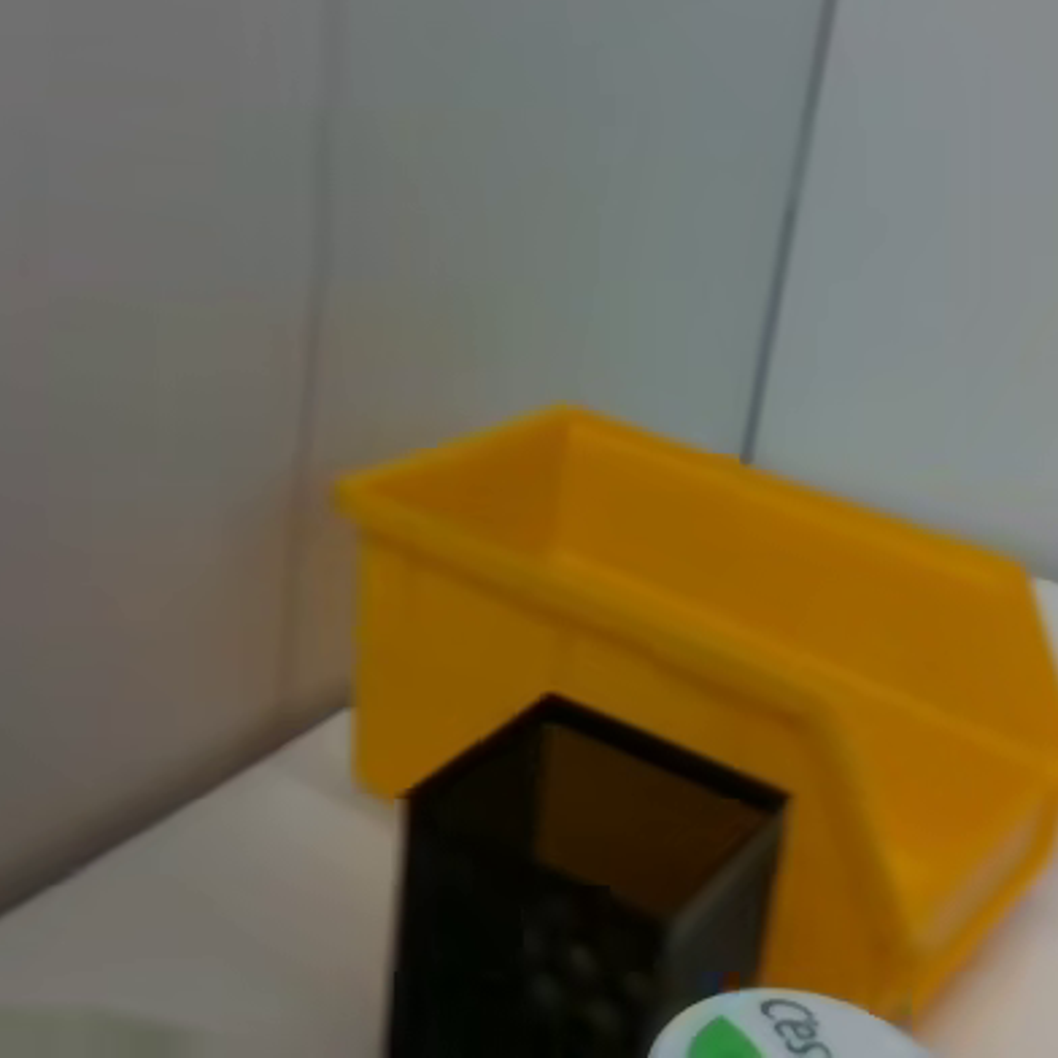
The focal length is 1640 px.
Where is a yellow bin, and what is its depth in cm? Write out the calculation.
Position in the image: (846, 654)
Opposite edges: (361, 582), (1057, 831)
Size in pixels = √((1057 − 361)² + (831 − 582)²) = 739 px
True size ≈ 23.7 cm
Distance = focal length × true size / size in pixels = 1640 × 23.7 / 739 = 52.6 cm
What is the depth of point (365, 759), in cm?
58.3
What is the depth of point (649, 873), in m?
0.436
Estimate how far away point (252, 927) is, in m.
0.515
